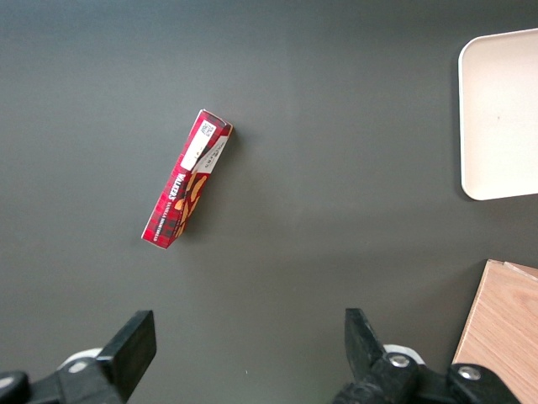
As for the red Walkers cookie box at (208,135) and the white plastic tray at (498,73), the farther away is the white plastic tray.
